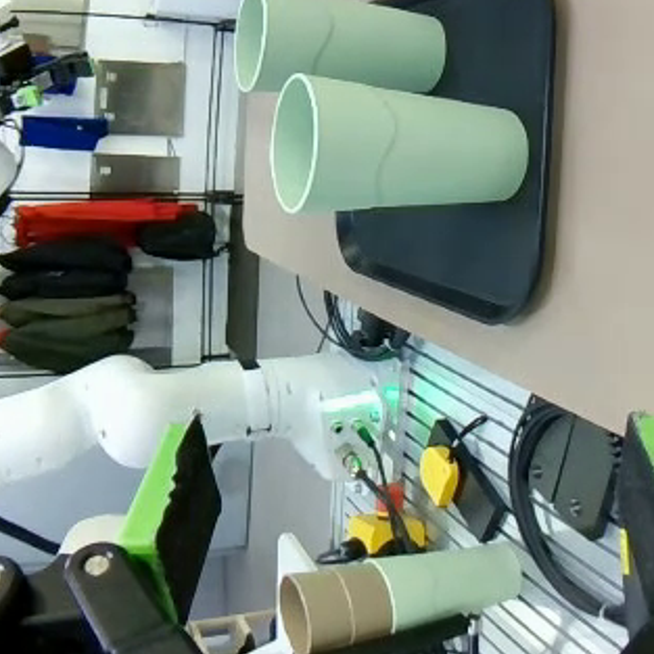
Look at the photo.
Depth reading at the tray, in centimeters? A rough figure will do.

57

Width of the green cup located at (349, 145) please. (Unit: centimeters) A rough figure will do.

7

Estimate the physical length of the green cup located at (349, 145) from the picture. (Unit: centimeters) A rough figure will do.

17

